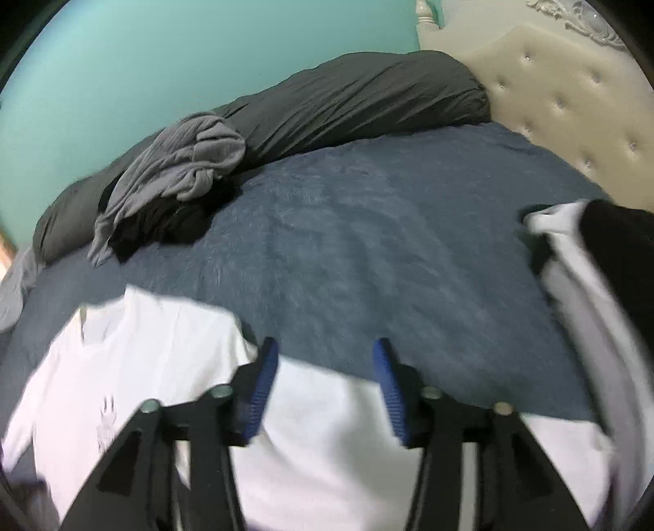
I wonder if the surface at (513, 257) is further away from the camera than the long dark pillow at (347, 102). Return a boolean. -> false
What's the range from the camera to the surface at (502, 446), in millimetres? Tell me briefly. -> The surface at (502, 446) sits 49 millimetres from the camera.
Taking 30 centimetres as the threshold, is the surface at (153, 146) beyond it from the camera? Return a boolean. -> true
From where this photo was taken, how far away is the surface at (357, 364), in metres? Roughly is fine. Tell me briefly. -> The z-distance from the camera to the surface at (357, 364) is 0.20 metres.
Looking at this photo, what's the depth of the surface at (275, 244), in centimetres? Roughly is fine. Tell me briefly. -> The surface at (275, 244) appears at a camera distance of 34 centimetres.
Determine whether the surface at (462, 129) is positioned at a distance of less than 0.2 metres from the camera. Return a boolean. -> false
